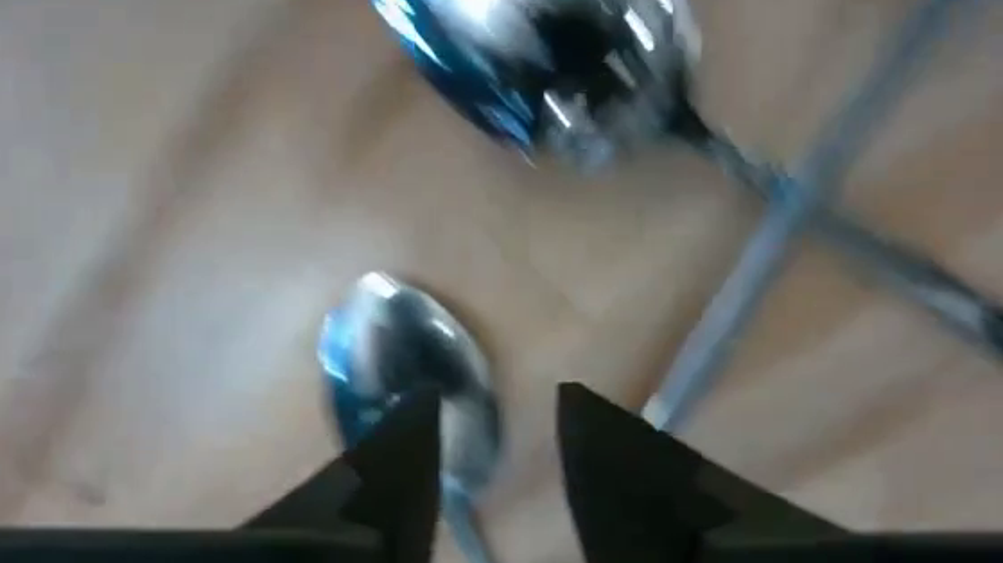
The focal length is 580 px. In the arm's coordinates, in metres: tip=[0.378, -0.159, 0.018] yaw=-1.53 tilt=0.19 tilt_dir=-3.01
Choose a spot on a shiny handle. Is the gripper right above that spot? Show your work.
Shiny handle: at (456, 504)
Going straight down, the gripper lands at: (489, 321)
Offset right in the picture ≈ -0.007 m
Offset up in the picture ≈ -0.067 m
Picture right, in the arm's axes = (cos(yaw), sin(yaw)) = (cos(-1.53), sin(-1.53)) = (0.041, -0.999)
Picture up, in the arm's axes = (-sin(yaw), cos(yaw)) = (0.999, 0.041)
Move = offset right · picture right + offset up · picture up = -0.007 · (0.041, -0.999) + (-0.067) · (0.999, 0.041) = (-0.067, 0.004) m
Target = tip + move = (0.378, -0.159) + (-0.067, 0.004) = (0.311, -0.155) m
Length of the move = √((-0.067)² + 0.004²) = 0.067 m
Lined up (within 0.02 m)? 0.067 ≥ 0.02, so no
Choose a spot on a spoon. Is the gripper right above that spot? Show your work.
Spoon: at (397, 346)
Going straight down, the gripper lands at: (489, 321)
Offset right in the picture ≈ -0.021 m
Offset up in the picture ≈ -0.003 m
Picture right, in the arm's axes = (cos(yaw), sin(yaw)) = (cos(-1.53), sin(-1.53)) = (0.041, -0.999)
Picture up, in the arm's axes = (-sin(yaw), cos(yaw)) = (0.999, 0.041)
Move = offset right · picture right + offset up · picture up = -0.021 · (0.041, -0.999) + (-0.003) · (0.999, 0.041) = (-0.004, 0.021) m
Target = tip + move = (0.378, -0.159) + (-0.004, 0.021) = (0.374, -0.138) m
Length of the move = √((-0.004)² + 0.021²) = 0.021 m
Lined up (within 0.02 m)? 0.021 ≥ 0.02, so no
